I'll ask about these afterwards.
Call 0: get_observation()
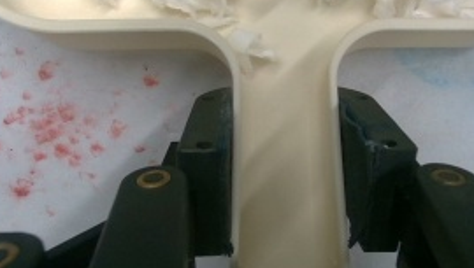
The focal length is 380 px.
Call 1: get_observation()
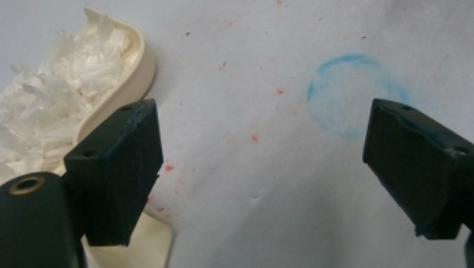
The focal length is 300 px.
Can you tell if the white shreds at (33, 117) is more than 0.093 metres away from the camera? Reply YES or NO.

YES

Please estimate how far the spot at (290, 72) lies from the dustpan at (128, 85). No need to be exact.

0.09 metres

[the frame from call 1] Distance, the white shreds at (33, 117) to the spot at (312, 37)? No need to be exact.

0.16 metres

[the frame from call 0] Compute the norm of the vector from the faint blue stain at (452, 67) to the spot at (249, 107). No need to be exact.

0.07 metres

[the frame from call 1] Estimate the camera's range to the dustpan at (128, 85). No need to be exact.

0.17 metres

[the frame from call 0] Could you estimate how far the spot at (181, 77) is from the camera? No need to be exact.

0.12 metres

